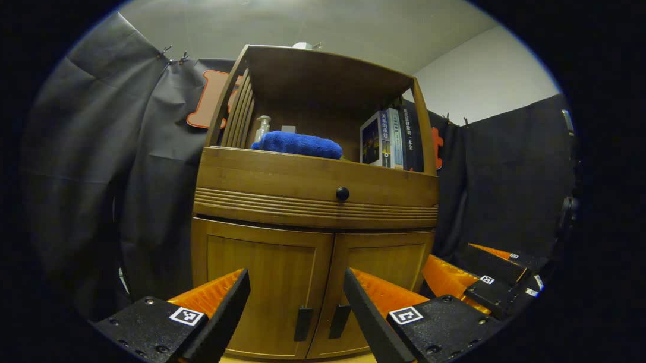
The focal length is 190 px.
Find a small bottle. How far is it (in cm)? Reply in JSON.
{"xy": [262, 128], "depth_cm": 59.5}
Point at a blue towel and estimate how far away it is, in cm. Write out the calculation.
Position in the image: (298, 143)
Endpoints: (259, 139), (341, 149)
Span in the image = √((341 − 259)² + (149 − 139)²) = 83 px
Actual span ≈ 17.2 cm
Distance = focal length × actual span / span in the image = 190 × 17.2 / 83 = 39.4 cm
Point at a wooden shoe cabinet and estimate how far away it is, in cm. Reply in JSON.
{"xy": [315, 180], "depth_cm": 33.6}
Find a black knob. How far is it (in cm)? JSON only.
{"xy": [342, 193], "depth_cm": 32.4}
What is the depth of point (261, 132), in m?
0.592
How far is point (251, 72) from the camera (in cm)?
57.0
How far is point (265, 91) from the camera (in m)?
0.687
